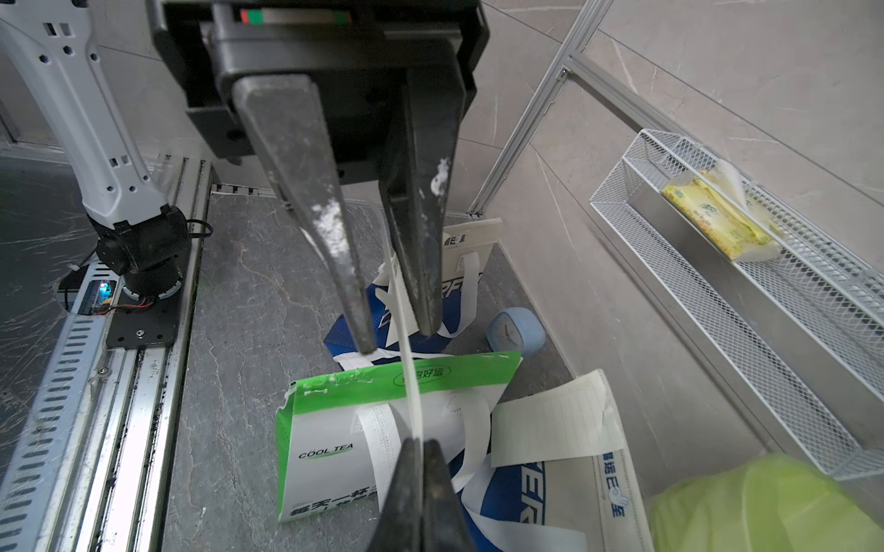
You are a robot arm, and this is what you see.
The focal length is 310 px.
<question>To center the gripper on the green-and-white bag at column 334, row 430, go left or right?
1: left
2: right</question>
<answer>1</answer>
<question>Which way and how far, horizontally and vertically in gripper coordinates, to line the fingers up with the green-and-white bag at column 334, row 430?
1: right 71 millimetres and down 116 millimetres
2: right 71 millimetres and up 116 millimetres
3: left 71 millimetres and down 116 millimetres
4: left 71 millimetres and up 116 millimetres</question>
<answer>3</answer>
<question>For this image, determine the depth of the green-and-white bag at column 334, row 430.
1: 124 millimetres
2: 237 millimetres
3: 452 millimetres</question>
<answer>2</answer>
